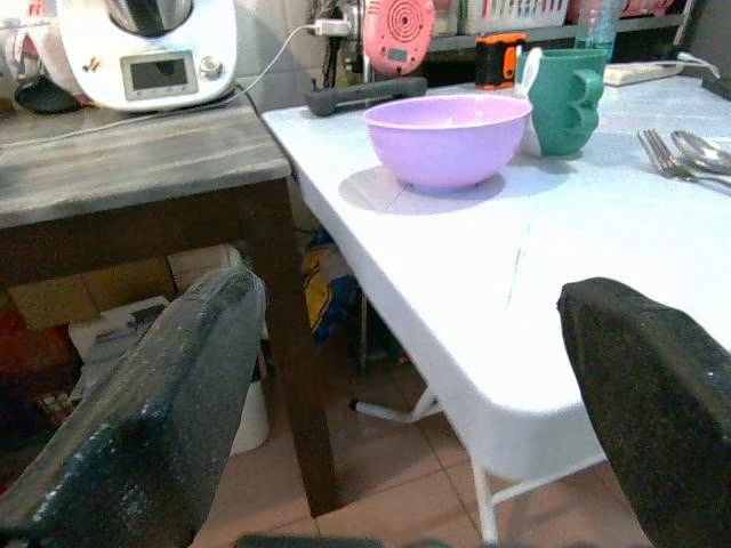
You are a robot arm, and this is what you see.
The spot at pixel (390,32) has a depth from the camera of 786 mm.
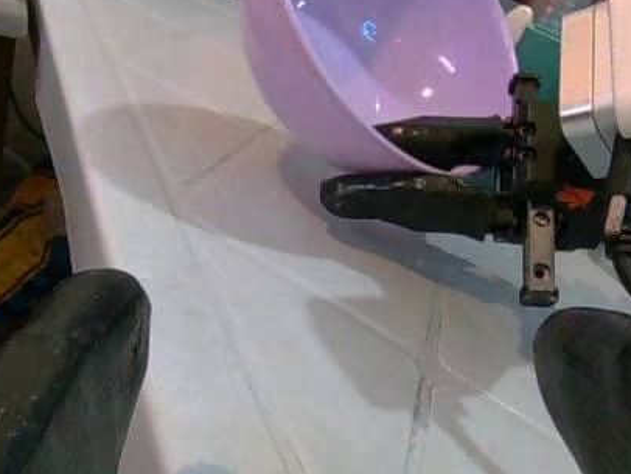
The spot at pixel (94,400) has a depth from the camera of 74 mm.
